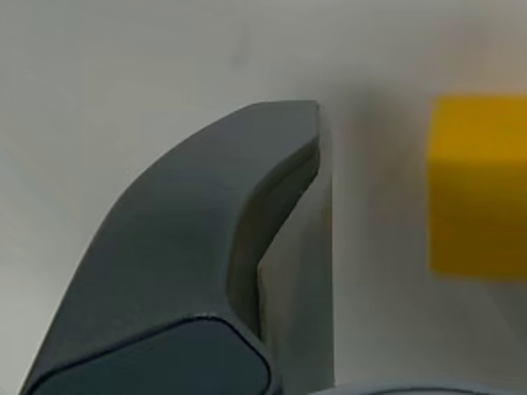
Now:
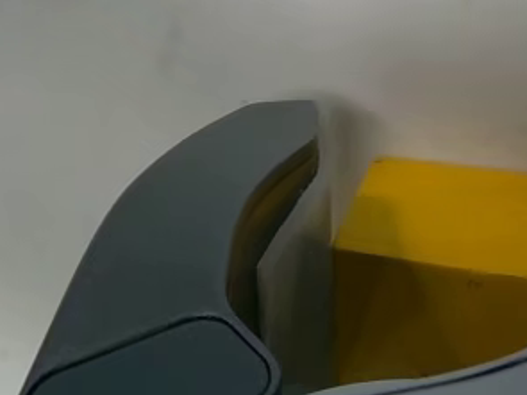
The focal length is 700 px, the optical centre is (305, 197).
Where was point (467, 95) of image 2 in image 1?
[478, 65]
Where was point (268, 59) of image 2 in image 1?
[329, 60]
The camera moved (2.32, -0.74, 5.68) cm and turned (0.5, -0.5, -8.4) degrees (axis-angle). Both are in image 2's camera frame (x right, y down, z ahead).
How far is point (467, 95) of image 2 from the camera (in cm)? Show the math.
Match in image 1: (478, 65)
Lens distortion: small
Without the rotation = (478, 65) rotated by (-0.5, 0.5, 8.4) degrees = (501, 98)
Disparity in x = 501 - 467 = 34 px
Pixels from centre = 501 - 305 = 196 px
Depth = (focal length * move right - pixels from centre * move ahead) / disparity = (700 * 2.32 - 196 * 5.68) / 34 = (1624 - 1113.28) / 34 = 510.72 / 34 = 15.0 cm
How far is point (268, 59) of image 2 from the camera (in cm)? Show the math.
Match in image 1: (329, 60)
Lens distortion: small
Without the rotation = (329, 60) rotated by (-0.5, 0.5, 8.4) degrees = (354, 72)
Disparity in x = 354 - 268 = 86 px
Pixels from centre = 354 - 305 = 49 px
Depth = (focal length * move right - pixels from centre * move ahead) / disparity = (700 * 2.32 - 49 * 5.68) / 86 = (1624 - 278.32) / 86 = 1345.68 / 86 = 15.6 cm
